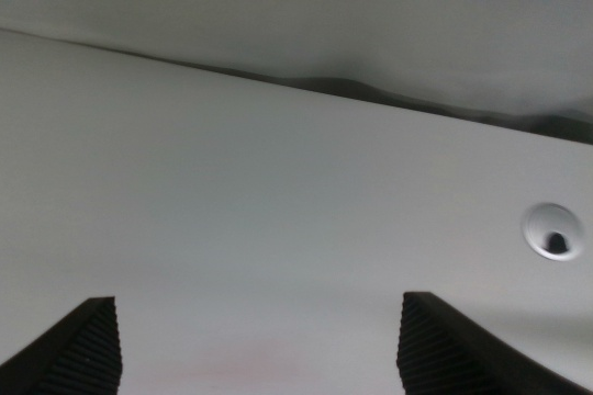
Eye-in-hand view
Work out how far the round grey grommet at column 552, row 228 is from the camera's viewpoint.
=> 46.4 centimetres
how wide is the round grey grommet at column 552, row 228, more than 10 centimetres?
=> no
